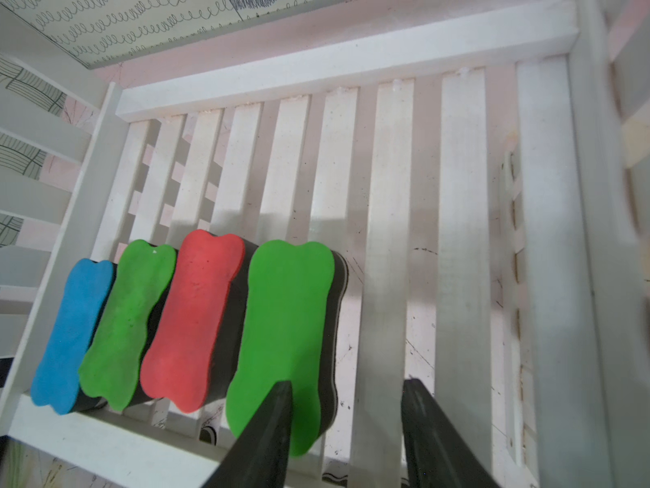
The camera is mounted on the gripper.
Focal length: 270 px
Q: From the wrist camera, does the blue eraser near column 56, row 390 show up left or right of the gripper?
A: left
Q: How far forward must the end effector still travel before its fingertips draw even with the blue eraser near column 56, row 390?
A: 2.6 centimetres
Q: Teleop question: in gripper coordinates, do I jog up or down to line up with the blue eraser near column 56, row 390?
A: down
